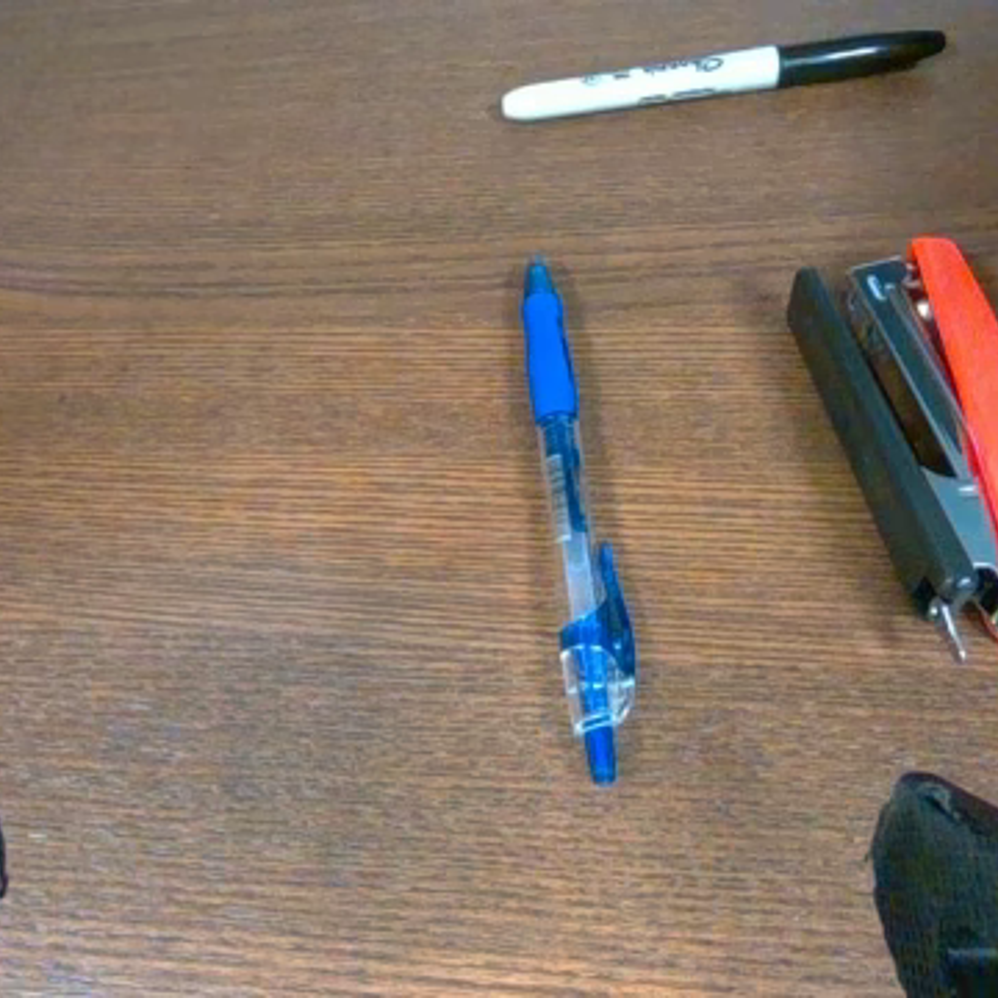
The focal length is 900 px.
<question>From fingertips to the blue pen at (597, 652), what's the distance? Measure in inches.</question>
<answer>4.0</answer>
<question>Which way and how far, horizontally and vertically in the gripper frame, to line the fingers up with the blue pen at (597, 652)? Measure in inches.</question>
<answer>right by 1.3, down by 1.6</answer>
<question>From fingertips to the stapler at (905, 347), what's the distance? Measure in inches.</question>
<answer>6.8</answer>
